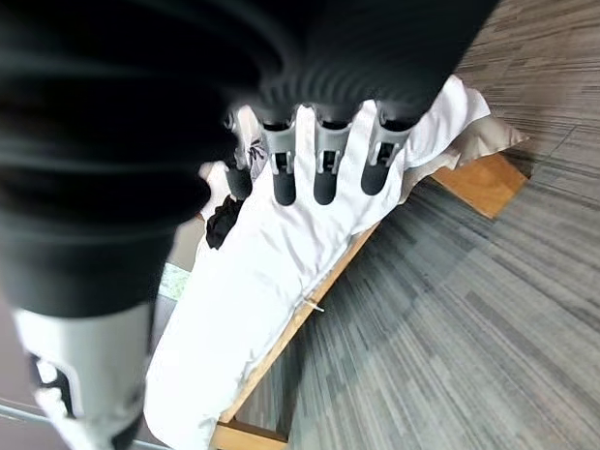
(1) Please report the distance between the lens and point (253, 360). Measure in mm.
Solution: The distance between the lens and point (253, 360) is 880 millimeters.
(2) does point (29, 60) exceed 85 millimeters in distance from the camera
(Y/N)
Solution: N.
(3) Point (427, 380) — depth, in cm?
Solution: Measured from the camera, point (427, 380) is 71.1 centimeters away.
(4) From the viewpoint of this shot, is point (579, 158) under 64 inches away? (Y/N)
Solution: Y.
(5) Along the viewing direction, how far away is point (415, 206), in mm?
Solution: Point (415, 206) has a depth from the camera of 1104 millimeters.
